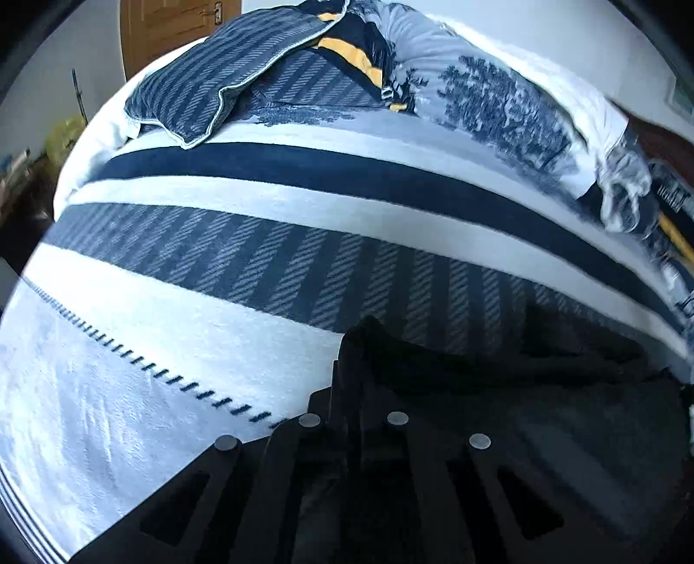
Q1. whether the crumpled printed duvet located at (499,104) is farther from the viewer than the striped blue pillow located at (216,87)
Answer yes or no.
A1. Yes.

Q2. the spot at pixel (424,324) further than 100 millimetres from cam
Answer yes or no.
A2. Yes.

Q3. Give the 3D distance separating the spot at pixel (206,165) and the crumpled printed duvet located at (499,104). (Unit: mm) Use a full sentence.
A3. The straight-line distance between the spot at pixel (206,165) and the crumpled printed duvet located at (499,104) is 553 millimetres.

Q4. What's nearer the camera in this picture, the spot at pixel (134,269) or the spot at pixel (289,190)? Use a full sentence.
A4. In the comparison between the spot at pixel (134,269) and the spot at pixel (289,190), the closer to the camera is the spot at pixel (134,269).

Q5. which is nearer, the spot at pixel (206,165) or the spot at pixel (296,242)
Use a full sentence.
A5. Comparing the spot at pixel (206,165) with the spot at pixel (296,242), the nearer to the camera is the spot at pixel (296,242).

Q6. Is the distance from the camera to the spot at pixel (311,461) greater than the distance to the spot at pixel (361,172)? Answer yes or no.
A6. No.

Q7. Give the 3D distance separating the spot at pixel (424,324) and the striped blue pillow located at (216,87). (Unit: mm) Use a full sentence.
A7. The spot at pixel (424,324) and the striped blue pillow located at (216,87) are 479 millimetres apart.

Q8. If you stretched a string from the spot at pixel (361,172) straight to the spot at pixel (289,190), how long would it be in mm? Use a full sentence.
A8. The vector from the spot at pixel (361,172) to the spot at pixel (289,190) has a length of 95 millimetres.

